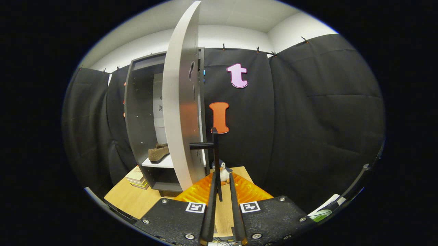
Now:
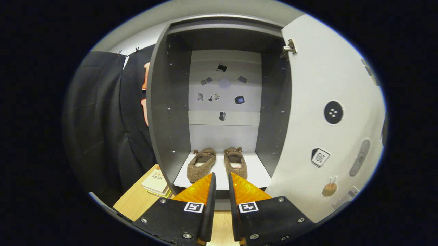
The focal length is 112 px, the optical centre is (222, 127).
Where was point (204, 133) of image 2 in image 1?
[165, 133]
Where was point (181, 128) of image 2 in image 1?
[148, 129]
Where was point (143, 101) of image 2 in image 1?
[124, 114]
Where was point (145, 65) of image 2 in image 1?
[124, 84]
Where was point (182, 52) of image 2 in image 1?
[145, 79]
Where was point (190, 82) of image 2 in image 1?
[153, 98]
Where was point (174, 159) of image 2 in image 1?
[142, 148]
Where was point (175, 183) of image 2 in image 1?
[143, 163]
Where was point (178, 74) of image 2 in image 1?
[143, 94]
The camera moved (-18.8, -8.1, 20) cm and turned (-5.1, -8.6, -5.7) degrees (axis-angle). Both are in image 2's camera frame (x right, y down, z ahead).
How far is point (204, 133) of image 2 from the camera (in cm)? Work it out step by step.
Same point in image 1: (165, 133)
Lens distortion: too large to triangulate
Depth ~ 53.2 cm
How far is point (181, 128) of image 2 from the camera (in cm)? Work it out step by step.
Same point in image 1: (148, 129)
Lens distortion: too large to triangulate
Depth ~ 42.3 cm
